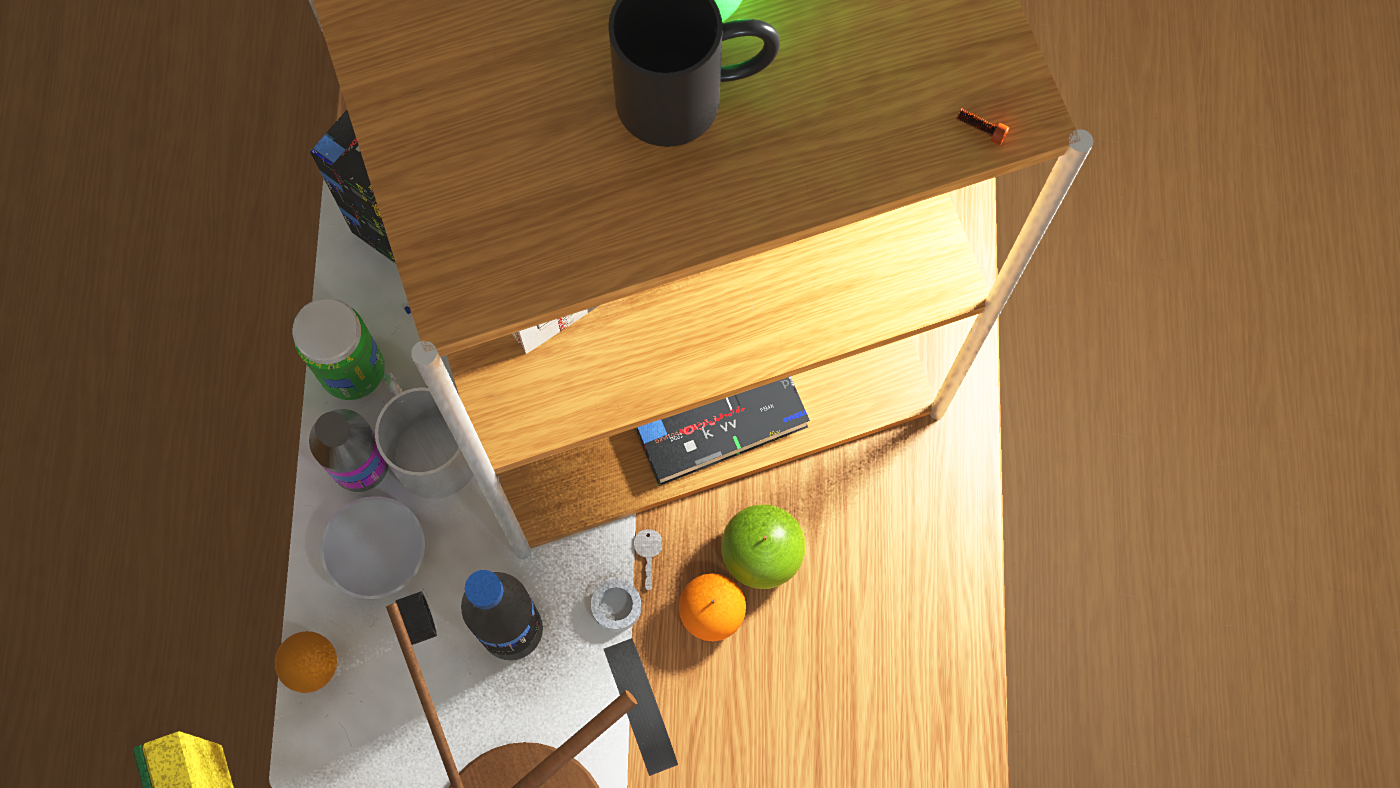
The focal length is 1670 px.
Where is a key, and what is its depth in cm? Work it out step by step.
Position in the image: (648, 550)
Endpoints: (648, 530), (648, 590)
Span in the image = 590 - 530 = 60 px
True span ~ 5.8 cm
Depth = focal length * true span / span in the image = 1670 * 5.8 / 60 = 161.4 cm
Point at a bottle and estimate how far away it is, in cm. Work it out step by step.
Position in the image: (501, 614)
Endpoints: (472, 632), (528, 595)
Span in the image = sqrt((528 - 472)**2 + (632 - 595)**2) = 67 px
True span ~ 5.7 cm
Depth = focal length * true span / span in the image = 1670 * 5.7 / 67 = 142.1 cm
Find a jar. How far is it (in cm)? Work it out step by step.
Position in the image: (338, 348)
Endpoints: (309, 368), (367, 329)
Span in the image = sqrt((367 - 309)**2 + (368 - 329)**2) = 70 px
True span ~ 6.5 cm
Depth = focal length * true span / span in the image = 1670 * 6.5 / 70 = 155.1 cm
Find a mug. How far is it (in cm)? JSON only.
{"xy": [676, 48], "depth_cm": 105.2}
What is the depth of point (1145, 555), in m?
2.490
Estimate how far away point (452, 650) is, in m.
1.584
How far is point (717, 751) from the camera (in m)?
1.561
